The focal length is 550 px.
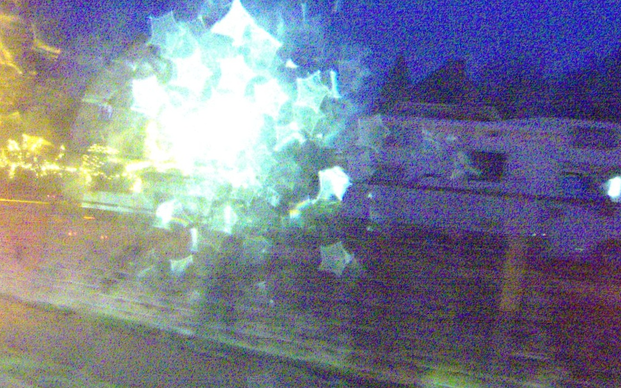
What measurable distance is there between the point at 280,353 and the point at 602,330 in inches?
185

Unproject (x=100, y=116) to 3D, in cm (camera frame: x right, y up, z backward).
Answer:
(-1310, 466, -3384)

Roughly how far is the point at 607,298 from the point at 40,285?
9.15m

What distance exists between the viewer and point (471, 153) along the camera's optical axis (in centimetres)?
1119

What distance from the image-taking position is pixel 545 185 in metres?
10.9

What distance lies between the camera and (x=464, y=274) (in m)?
8.63

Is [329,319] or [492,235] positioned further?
[492,235]

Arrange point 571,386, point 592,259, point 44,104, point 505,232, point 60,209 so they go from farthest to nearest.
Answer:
point 44,104, point 505,232, point 60,209, point 592,259, point 571,386

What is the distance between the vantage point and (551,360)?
8.29 metres

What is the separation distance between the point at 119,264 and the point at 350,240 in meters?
4.01

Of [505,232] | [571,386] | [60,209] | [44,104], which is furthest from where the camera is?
[44,104]

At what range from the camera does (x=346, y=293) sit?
8.75 m

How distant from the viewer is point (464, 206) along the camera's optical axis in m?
10.9

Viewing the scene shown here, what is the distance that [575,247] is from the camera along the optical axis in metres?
8.76

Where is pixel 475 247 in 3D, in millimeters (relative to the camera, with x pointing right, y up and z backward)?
(3124, -1003, -10908)

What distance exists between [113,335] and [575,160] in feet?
29.1

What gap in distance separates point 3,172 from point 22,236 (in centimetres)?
170

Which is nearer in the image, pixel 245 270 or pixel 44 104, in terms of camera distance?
pixel 245 270

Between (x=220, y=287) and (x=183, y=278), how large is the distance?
0.66m

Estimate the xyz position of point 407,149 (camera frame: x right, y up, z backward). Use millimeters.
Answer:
(1885, 824, -11344)

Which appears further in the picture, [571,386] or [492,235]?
[492,235]

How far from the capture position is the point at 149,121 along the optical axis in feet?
100

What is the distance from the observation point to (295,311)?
346 inches
